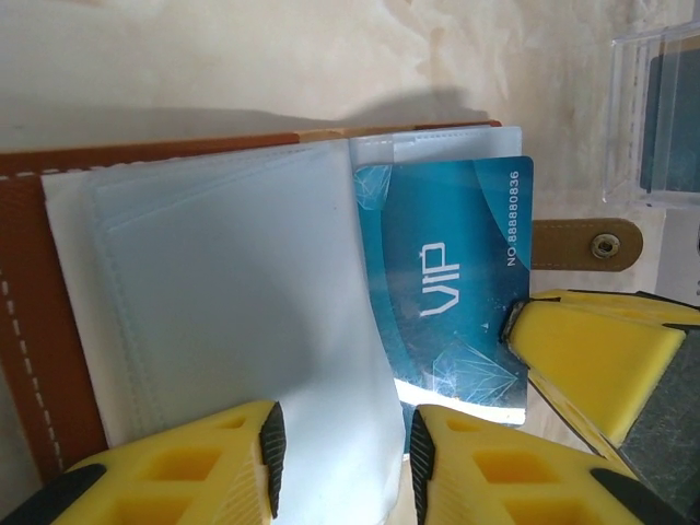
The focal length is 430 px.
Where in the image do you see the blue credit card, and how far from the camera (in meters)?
(448,272), 0.120 meters

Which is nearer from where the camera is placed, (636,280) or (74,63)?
(74,63)

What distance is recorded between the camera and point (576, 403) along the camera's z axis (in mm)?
116

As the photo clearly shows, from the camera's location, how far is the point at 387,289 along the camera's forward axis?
112 millimetres

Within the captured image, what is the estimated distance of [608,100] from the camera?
0.909 feet

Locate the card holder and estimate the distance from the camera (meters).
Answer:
(20, 328), 0.062 meters

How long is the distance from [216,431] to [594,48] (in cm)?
28.2

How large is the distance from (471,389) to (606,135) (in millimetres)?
238

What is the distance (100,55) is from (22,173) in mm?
23

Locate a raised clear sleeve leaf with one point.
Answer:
(230, 295)

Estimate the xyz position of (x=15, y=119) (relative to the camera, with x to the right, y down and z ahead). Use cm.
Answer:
(-4.7, -2.1, 6.1)

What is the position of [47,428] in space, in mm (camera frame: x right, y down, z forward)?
(-46, 25, 66)

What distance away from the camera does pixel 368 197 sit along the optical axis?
4.08 inches

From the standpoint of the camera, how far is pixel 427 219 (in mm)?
113

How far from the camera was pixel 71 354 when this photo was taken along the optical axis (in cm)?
6.6

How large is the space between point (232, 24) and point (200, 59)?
11mm

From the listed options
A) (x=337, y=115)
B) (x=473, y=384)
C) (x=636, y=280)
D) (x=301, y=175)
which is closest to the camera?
(x=301, y=175)

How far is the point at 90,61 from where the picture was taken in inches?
2.64

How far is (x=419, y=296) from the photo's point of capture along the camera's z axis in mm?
118

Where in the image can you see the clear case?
(656, 120)

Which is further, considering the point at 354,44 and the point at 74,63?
the point at 354,44
